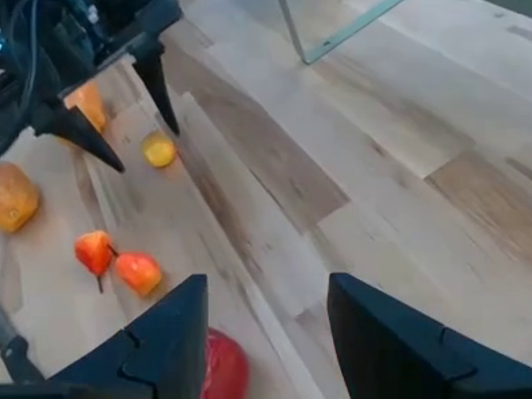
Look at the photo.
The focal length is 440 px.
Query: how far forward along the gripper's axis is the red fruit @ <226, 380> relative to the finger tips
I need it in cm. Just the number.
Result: 8.8
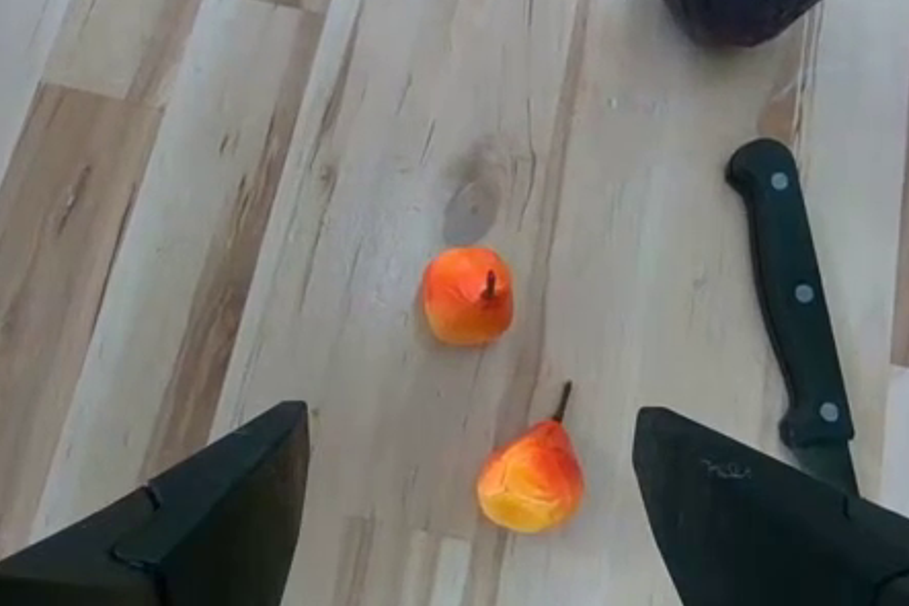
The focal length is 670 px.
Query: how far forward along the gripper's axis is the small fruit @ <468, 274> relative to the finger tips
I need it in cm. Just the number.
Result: 9.5
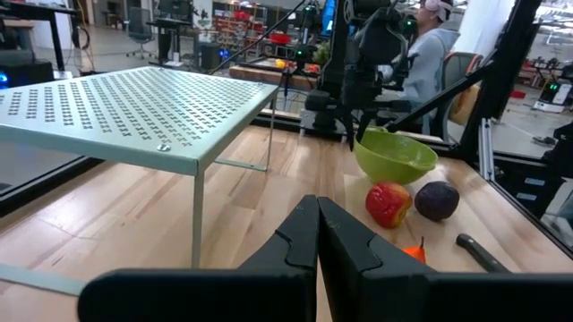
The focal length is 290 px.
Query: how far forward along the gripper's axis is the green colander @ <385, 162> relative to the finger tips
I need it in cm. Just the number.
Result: 35.4
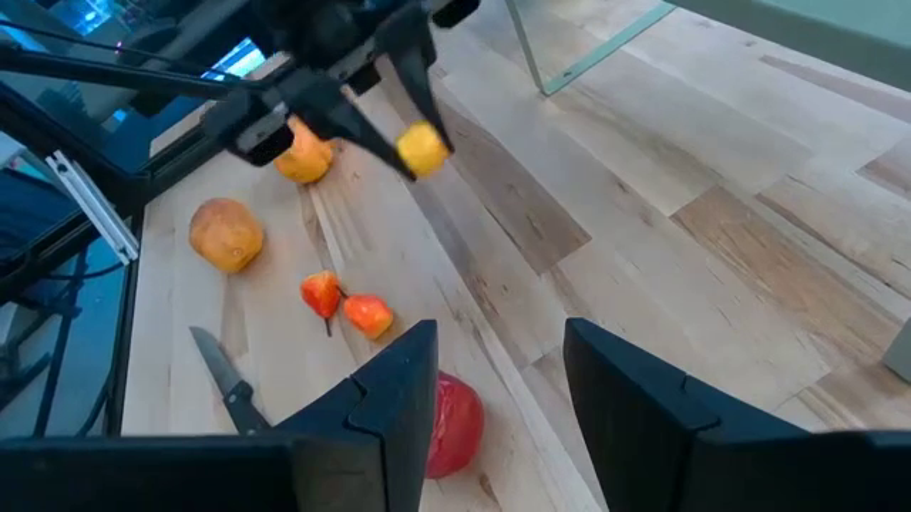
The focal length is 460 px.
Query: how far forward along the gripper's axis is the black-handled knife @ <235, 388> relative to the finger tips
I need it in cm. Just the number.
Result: 19.4
